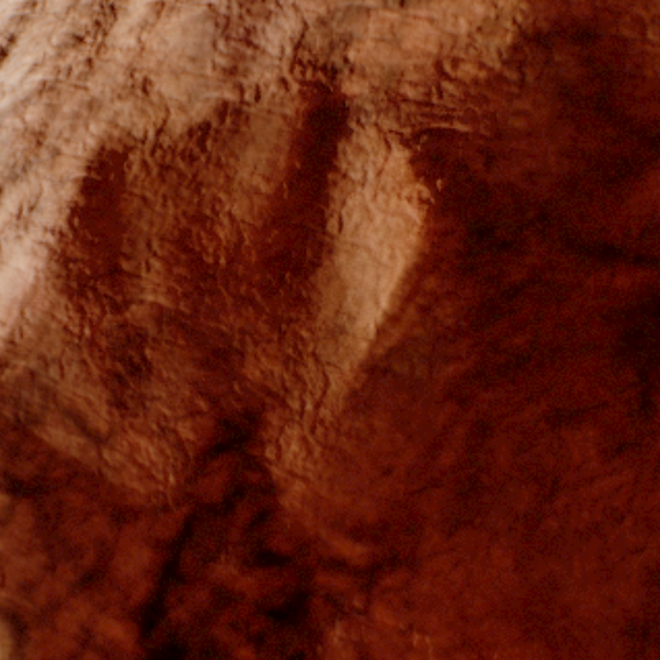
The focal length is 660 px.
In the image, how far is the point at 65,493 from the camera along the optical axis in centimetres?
380

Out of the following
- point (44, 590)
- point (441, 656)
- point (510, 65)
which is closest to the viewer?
point (510, 65)

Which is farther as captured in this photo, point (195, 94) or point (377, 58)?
point (195, 94)

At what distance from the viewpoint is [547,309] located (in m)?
3.22

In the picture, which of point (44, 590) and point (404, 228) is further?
point (44, 590)

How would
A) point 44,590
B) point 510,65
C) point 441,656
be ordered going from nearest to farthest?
point 510,65 → point 441,656 → point 44,590

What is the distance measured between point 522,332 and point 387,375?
0.68 metres

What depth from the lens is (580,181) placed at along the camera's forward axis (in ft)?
10.3

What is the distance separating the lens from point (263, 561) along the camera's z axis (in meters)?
3.65

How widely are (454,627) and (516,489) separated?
0.81 metres

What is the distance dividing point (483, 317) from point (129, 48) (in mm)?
2603

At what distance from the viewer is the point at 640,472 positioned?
3.30 metres

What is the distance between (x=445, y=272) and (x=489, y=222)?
316 mm

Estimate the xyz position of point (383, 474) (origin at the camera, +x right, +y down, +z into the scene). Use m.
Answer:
(0.27, 0.73, 3.45)

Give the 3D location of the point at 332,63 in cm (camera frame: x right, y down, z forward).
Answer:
(1, -142, 343)

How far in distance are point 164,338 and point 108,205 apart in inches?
32.4

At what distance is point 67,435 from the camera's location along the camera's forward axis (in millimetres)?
3793

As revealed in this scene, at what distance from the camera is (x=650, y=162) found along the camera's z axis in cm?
312

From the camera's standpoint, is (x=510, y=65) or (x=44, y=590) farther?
(x=44, y=590)

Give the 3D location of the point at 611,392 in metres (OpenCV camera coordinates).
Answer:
(1.34, 0.29, 3.23)

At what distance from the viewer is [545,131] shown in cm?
317

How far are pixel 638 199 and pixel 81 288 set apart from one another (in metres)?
2.94

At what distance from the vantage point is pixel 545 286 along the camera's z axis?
3.21 meters
